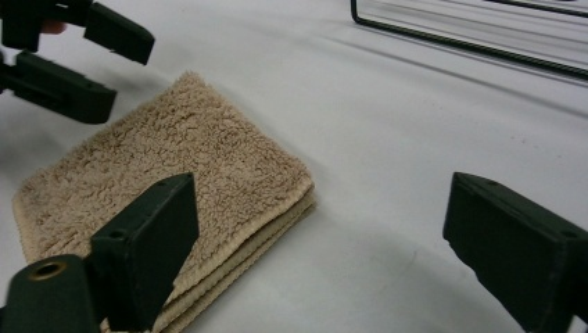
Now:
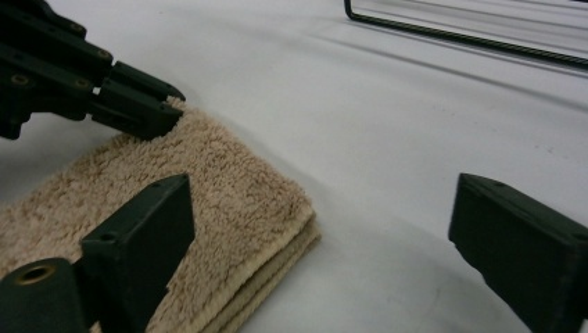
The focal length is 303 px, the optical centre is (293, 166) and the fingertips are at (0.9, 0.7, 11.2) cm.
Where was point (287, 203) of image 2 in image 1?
[291, 176]
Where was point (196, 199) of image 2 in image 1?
[211, 172]
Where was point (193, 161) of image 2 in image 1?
[206, 139]
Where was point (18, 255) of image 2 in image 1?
[51, 211]
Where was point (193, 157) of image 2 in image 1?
[206, 135]
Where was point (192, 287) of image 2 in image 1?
[201, 239]
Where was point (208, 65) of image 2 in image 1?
[224, 57]
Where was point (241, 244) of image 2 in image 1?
[248, 206]
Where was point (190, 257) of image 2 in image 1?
[200, 214]
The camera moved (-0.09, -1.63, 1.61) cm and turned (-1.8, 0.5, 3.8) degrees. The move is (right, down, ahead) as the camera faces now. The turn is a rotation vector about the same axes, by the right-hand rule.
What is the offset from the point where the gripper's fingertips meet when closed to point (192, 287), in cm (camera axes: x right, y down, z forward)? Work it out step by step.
Same point in image 1: (201, 239)
Lens distortion: small
Without the rotation = (201, 239) rotated by (1.8, -0.5, -3.8) degrees = (204, 235)
Disparity in y = 235 - 287 = -52 px
Pixels from centre = 235 - 166 = 69 px
Depth = (focal length * move down - pixels from centre * move ahead) / disparity = (303 * (-1.63) - 69 * 1.61) / (-52) = (-493.89 - 111.09) / (-52) = -604.98 / (-52) = 11.6 cm
Right of the camera = (x - centre x) * depth / focal length = (192 - 293) * 11.6 / 303 = -3.9 cm
Down from the camera = (y - centre y) * depth / focal length = (287 - 166) * 11.6 / 303 = 4.6 cm
Offset = (right, down, depth) - fingertips = (-3.9, 4.6, 11.6) - (0.9, 0.7, 11.2) = (-4.8, 3.9, 0.4) cm
Between the fingers? no
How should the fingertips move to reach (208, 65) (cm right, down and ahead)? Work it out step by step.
Same point in image 1: (224, 57)
Lens distortion: small
Without the rotation = (224, 57) rotated by (1.8, -0.5, -3.8) degrees = (213, 51)
Disparity in y = 51 - 65 = -14 px
Pixels from centre = 51 - 166 = -115 px
Depth = (focal length * move down - pixels from centre * move ahead) / disparity = (303 * (-1.63) - (-115) * 1.61) / (-14) = (-493.89 - (-185.15)) / (-14) = -308.74 / (-14) = 22.1 cm
Right of the camera = (x - centre x) * depth / focal length = (208 - 293) * 22.1 / 303 = -6.2 cm
Down from the camera = (y - centre y) * depth / focal length = (65 - 166) * 22.1 / 303 = -7.4 cm
Offset = (right, down, depth) - fingertips = (-6.2, -7.4, 22.1) - (0.9, 0.7, 11.2) = (-7.1, -8.1, 10.9) cm
Between the fingers? no
